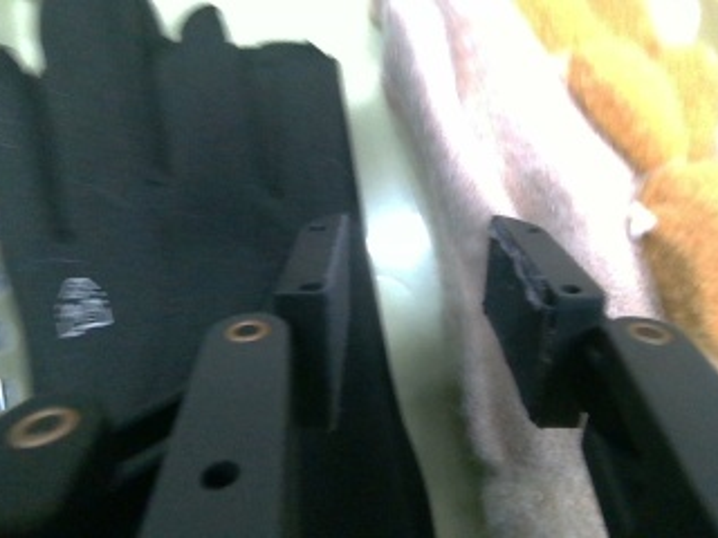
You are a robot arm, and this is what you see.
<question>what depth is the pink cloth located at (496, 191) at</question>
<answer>10.7 cm.</answer>
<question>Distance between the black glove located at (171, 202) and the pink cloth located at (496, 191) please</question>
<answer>8.7 cm.</answer>
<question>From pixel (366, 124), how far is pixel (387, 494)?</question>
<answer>10.0 cm.</answer>
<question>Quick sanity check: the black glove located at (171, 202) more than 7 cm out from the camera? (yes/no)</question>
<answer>Yes.</answer>
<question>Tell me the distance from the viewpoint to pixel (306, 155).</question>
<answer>13.1 cm.</answer>
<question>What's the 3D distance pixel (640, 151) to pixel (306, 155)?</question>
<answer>8.3 cm.</answer>
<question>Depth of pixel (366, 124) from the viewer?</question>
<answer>14.1 cm.</answer>
